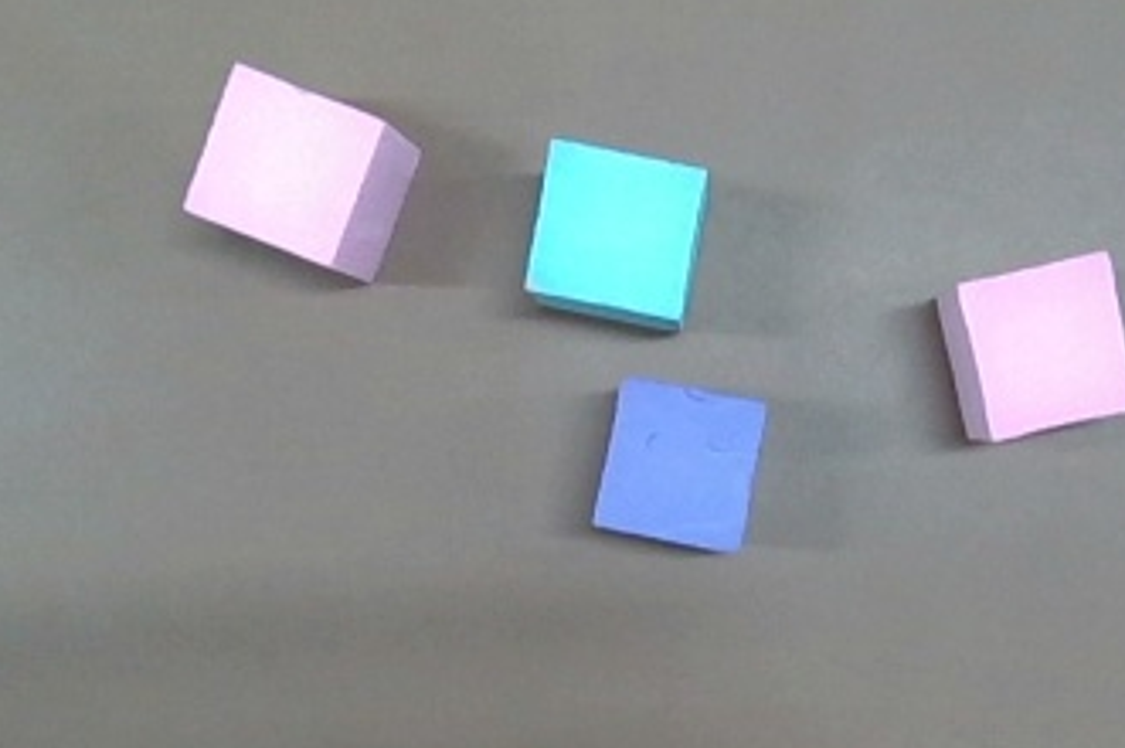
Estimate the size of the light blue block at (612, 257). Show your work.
True size: about 6.2 cm
Endpoints: (602, 315), (632, 154)
Size in pixels = sqrt((632 - 602)^2 + (315 - 154)^2) = 164 px
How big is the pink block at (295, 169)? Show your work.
True size: about 7.7 cm
Endpoints: (209, 136), (399, 210)
Size in pixels = sqrt((399 - 209)^2 + (210 - 136)^2) = 204 px
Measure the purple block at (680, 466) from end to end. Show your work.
True size: about 6.1 cm
Endpoints: (666, 543), (696, 389)
Size in pixels = sqrt((696 - 666)^2 + (543 - 389)^2) = 157 px
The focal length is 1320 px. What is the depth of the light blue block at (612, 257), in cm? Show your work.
Depth = focal length * true size / size in pixels = 1320 * 6.2 / 164 = 49.9 cm
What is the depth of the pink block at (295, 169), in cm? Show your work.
Depth = focal length * true size / size in pixels = 1320 * 7.7 / 204 = 49.8 cm
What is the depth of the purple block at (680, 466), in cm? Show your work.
Depth = focal length * true size / size in pixels = 1320 * 6.1 / 157 = 51.3 cm
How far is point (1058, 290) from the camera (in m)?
0.503
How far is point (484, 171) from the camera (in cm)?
55.9
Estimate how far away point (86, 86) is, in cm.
55.5
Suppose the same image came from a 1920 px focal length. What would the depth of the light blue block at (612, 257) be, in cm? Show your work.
Depth = focal length * true size / size in pixels = 1920 * 6.2 / 164 = 72.6 cm
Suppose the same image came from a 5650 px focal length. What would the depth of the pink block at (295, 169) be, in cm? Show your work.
Depth = focal length * true size / size in pixels = 5650 * 7.7 / 204 = 213.3 cm
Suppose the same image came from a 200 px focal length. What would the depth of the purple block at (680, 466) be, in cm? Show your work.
Depth = focal length * true size / size in pixels = 200 * 6.1 / 157 = 7.8 cm
